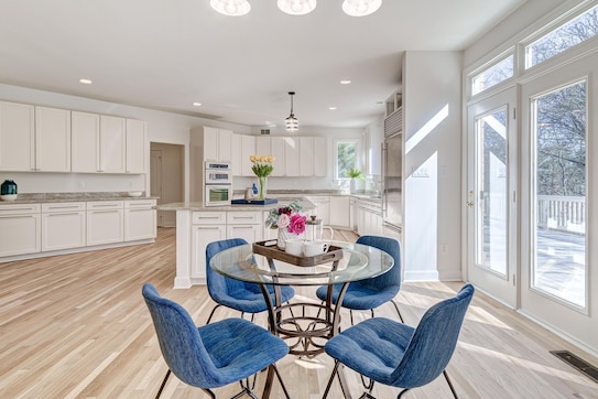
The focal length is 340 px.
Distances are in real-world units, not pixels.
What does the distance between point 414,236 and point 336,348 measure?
9.53 ft

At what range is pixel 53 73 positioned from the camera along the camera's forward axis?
15.5 ft

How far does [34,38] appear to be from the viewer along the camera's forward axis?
3609 millimetres

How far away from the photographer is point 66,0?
2.85 m

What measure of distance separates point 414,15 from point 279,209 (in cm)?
238

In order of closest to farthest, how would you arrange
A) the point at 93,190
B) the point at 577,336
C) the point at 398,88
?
1. the point at 577,336
2. the point at 398,88
3. the point at 93,190

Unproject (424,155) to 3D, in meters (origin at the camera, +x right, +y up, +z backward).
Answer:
(1.52, 0.53, -4.08)

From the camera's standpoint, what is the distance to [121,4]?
9.55 feet

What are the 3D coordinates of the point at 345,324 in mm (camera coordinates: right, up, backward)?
(394, -1065, -2879)

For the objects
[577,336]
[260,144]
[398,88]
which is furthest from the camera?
[260,144]

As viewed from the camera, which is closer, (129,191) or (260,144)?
(129,191)

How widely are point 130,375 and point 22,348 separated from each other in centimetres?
102

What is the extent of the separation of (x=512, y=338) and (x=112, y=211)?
6198mm

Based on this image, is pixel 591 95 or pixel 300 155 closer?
pixel 591 95

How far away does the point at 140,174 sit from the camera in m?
6.98

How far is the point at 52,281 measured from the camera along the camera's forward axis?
13.6 ft

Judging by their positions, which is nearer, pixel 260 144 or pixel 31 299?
pixel 31 299

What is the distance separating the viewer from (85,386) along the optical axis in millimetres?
2008

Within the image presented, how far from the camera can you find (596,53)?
89.7 inches

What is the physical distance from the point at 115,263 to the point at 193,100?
10.5ft

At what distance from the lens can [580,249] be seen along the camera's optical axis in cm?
249

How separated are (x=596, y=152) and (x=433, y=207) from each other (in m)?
1.88

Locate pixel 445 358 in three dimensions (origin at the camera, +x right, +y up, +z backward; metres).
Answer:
(0.57, -0.62, -1.33)
